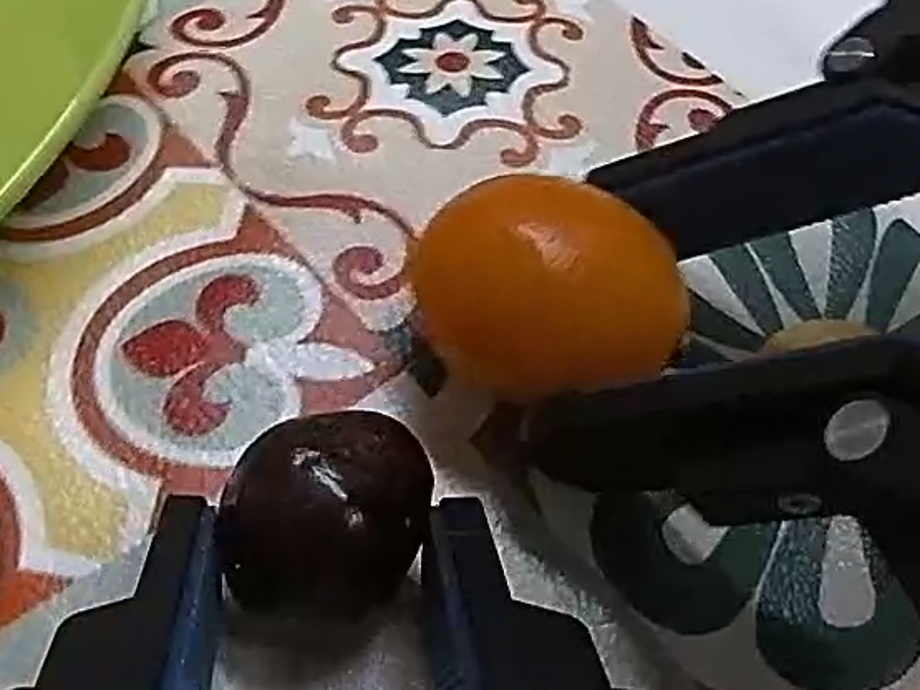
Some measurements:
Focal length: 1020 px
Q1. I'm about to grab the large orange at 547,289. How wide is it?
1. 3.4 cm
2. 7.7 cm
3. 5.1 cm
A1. 1.

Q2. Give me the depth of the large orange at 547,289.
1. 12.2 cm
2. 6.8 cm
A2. 1.

